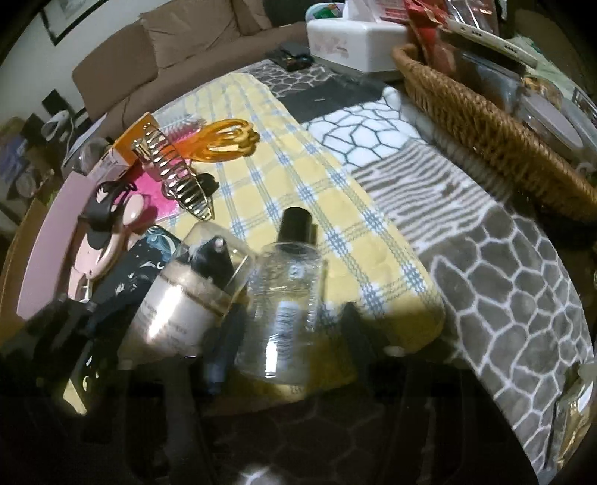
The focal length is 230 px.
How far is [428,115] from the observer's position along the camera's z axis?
16.5 centimetres

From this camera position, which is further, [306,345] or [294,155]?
[294,155]

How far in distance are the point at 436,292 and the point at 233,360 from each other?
0.373 feet

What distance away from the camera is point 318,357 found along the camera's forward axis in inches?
4.58

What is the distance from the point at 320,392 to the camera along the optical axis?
0.349 feet

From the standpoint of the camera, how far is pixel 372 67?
225mm

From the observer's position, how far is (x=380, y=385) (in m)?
0.062

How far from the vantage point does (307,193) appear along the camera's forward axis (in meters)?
0.172

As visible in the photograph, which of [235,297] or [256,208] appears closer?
[235,297]

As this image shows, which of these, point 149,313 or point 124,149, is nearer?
point 149,313

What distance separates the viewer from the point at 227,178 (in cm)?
20.4

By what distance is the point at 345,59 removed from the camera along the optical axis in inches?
9.59

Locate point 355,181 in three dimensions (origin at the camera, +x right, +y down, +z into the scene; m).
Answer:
(0.048, -0.051, 0.168)

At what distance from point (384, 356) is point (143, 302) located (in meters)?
0.119

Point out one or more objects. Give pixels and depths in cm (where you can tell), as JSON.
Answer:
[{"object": "black cap", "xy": [295, 225], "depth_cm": 13.3}, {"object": "wicker basket", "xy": [485, 123]}]

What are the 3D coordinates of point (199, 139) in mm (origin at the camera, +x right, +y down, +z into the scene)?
(-104, -121, 220)

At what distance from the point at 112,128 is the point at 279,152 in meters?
1.016

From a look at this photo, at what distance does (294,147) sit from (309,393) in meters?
0.199
